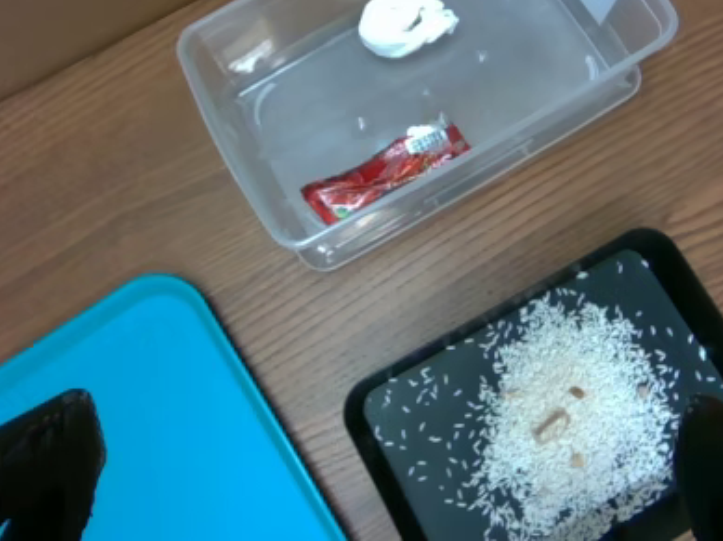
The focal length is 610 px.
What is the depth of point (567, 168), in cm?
49.9
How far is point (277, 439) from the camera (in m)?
0.45
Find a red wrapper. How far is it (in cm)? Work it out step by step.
Pixel: (433, 142)
Edge pixels: (312, 208), (456, 130)
Size in the image = √((456 − 312)² + (208 − 130)²) = 164 px
Real size ≈ 13.3 cm
Distance = focal length × real size / size in the image = 610 × 13.3 / 164 = 49.5 cm
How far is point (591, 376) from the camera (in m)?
0.45
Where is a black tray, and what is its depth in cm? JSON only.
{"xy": [664, 296], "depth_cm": 46.6}
